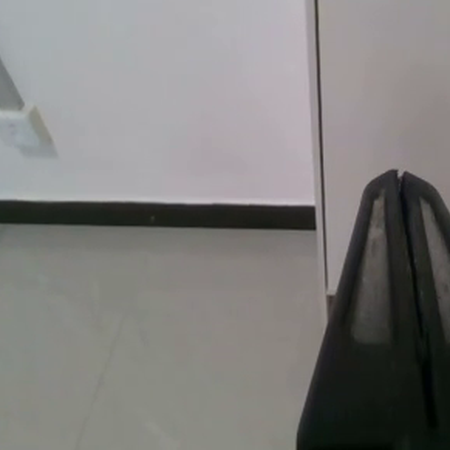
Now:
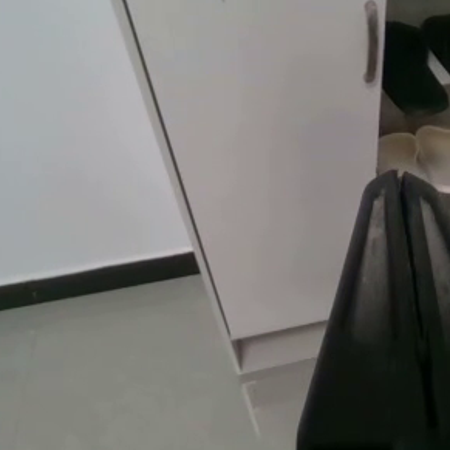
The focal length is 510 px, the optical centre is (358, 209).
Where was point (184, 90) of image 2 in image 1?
[353, 9]
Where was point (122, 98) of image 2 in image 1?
[274, 36]
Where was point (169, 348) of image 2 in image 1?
[264, 293]
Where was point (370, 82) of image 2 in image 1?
out of view
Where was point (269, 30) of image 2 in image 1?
out of view
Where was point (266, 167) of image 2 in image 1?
[411, 111]
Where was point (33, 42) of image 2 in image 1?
out of view
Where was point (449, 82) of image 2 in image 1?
out of view
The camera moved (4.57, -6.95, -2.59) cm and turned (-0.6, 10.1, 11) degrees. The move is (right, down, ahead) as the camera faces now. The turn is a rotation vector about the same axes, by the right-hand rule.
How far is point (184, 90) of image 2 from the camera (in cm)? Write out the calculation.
In image 1: (353, 9)
Lens distortion: small
Corrected for the turn = (353, 9) rotated by (0.6, -10.1, -11) degrees = (222, 11)
Parallax in y = 11 - 90 = -79 px
Pixels from centre = 11 - 209 = -198 px
Depth = (focal length · move down - pixels from centre · move ahead) / parallax = (510 · (-6.95) - (-198) · (-2.59)) / (-79) = (-3544.5 - 512.82) / (-79) = -4057.32 / (-79) = 51.4 cm
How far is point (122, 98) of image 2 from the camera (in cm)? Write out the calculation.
In image 1: (274, 36)
Lens distortion: small
Corrected for the turn = (274, 36) rotated by (0.6, -10.1, -11) degrees = (143, 50)
Parallax in y = 50 - 98 = -48 px
Pixels from centre = 50 - 209 = -159 px
Depth = (focal length · move down - pixels from centre · move ahead) / parallax = (510 · (-6.95) - (-159) · (-2.59)) / (-48) = (-3544.5 - 411.81) / (-48) = -3956.31 / (-48) = 82.4 cm
